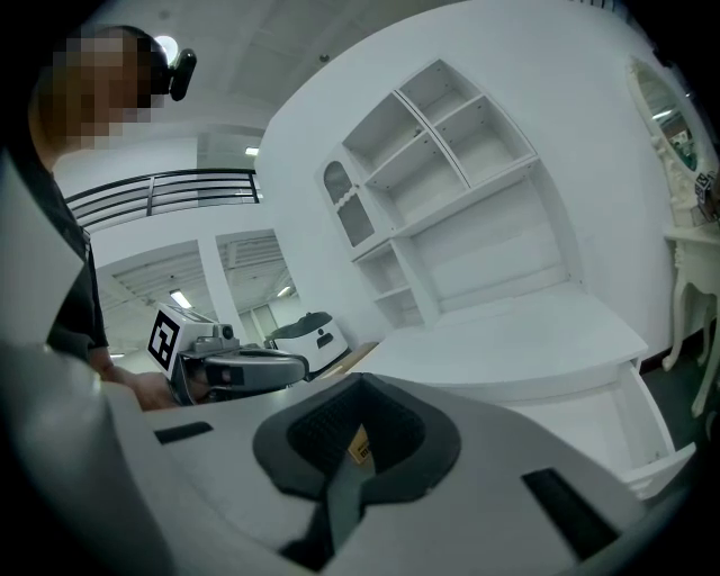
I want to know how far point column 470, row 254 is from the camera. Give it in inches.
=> 30.2
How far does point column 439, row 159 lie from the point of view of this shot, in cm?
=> 71.5
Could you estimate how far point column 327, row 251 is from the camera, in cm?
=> 145.2
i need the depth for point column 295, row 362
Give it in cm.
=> 15.7
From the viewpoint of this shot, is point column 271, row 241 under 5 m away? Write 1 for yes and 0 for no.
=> 1
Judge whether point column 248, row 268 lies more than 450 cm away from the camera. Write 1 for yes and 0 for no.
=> 0
